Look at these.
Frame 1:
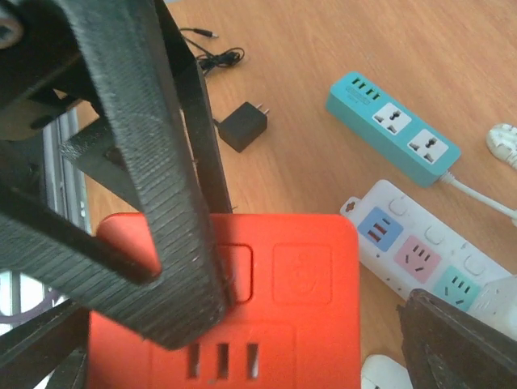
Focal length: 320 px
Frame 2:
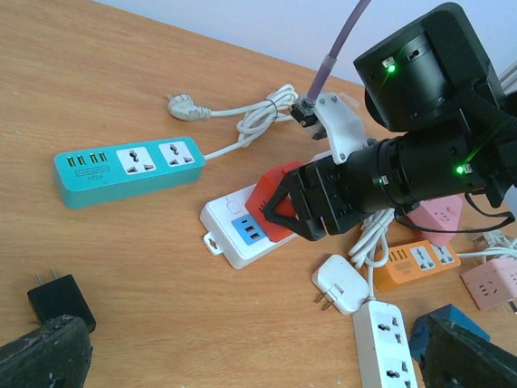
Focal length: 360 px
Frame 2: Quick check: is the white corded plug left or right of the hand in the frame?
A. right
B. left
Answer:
A
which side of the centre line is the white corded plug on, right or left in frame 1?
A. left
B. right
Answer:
B
